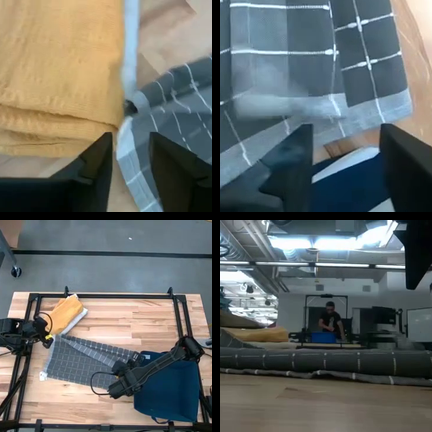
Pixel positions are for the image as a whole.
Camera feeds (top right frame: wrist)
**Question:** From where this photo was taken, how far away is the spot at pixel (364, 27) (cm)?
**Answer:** The spot at pixel (364, 27) sits about 22.7 centimeters away.

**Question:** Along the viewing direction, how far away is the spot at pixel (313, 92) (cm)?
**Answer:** 20.7 centimeters or so.

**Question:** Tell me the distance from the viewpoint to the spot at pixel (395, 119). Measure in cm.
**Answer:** 24.0 centimeters or so.

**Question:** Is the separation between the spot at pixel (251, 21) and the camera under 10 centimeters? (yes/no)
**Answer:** No

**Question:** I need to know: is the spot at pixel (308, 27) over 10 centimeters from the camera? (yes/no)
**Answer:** Yes

